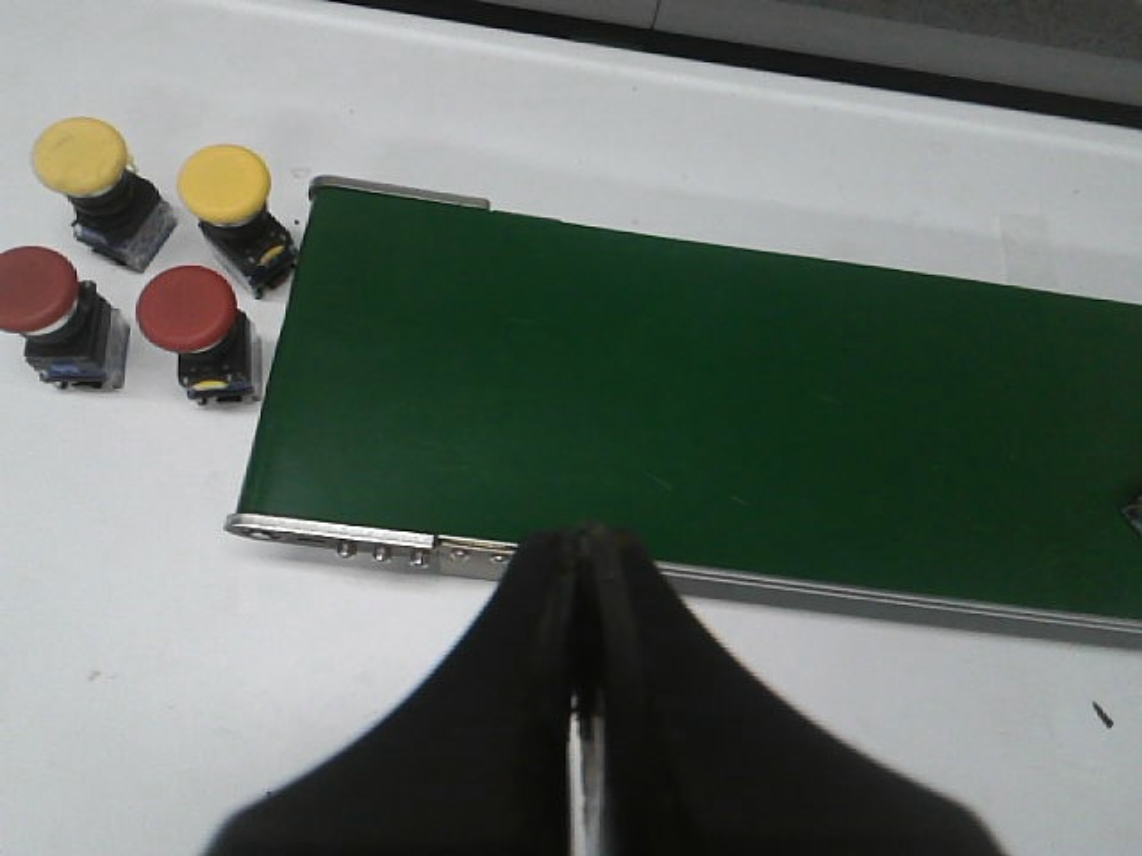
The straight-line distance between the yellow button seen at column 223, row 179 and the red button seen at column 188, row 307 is 62 mm.
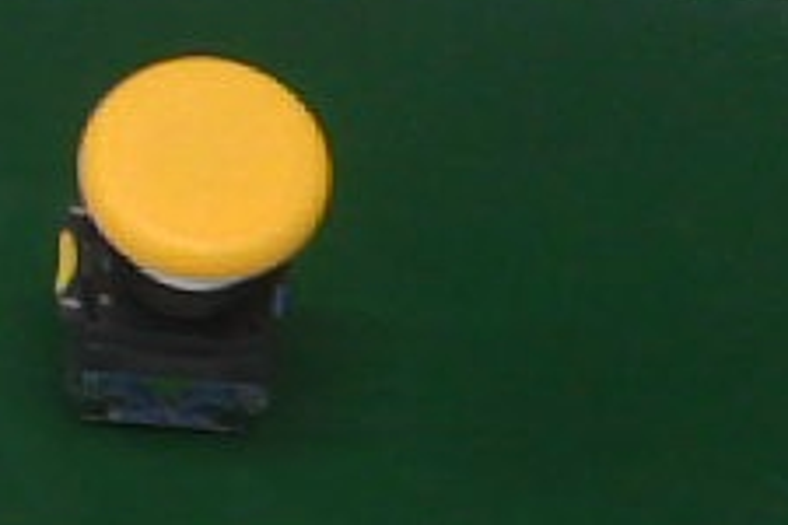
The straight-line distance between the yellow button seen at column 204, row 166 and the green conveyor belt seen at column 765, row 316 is 137 mm.
